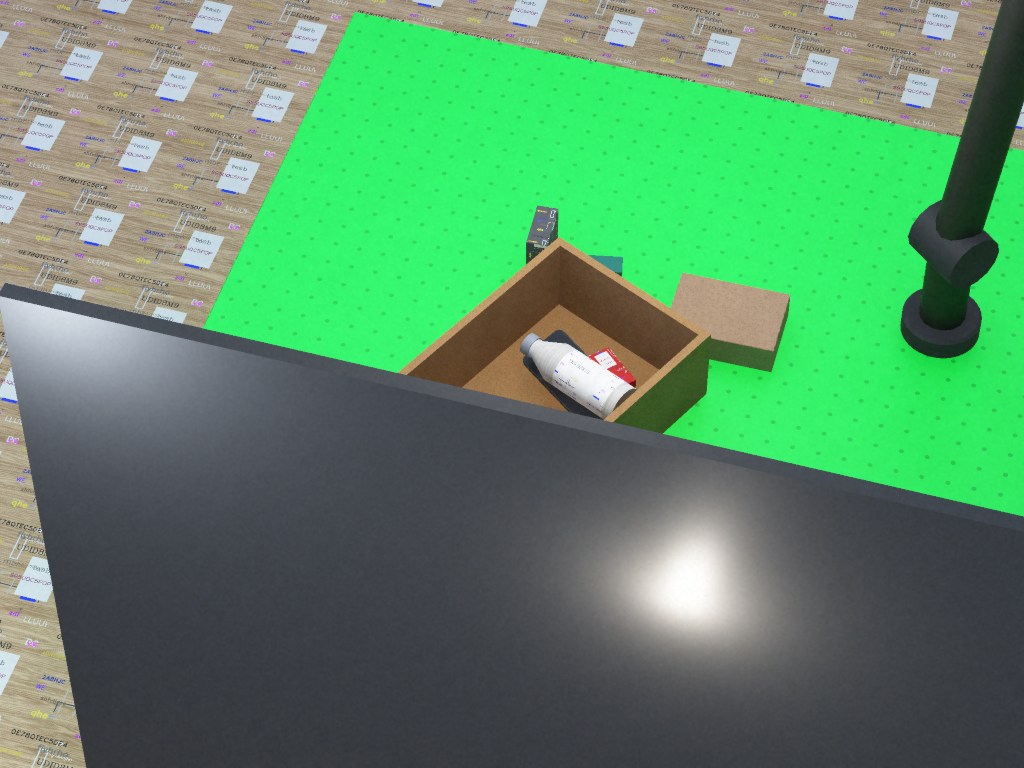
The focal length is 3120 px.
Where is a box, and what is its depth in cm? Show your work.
Position in the image: (735, 319)
Opposite edges: (676, 311), (782, 333)
Span in the image = √((782 - 676)² + (333 - 311)²) = 108 px
Actual span ≈ 14.4 cm
Distance from the camera = focal length × actual span / span in the image = 3120 × 14.4 / 108 = 416.0 cm
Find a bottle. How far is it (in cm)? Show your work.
Position in the image: (577, 375)
Opposite edges: (562, 391), (585, 356)
Span in the image = √((585 - 562)² + (391 - 356)²) = 42 px
Actual span ≈ 5.4 cm
Distance from the camera = focal length × actual span / span in the image = 3120 × 5.4 / 42 = 401.1 cm
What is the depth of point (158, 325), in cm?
341.7
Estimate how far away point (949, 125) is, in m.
5.372
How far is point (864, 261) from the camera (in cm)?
428.1
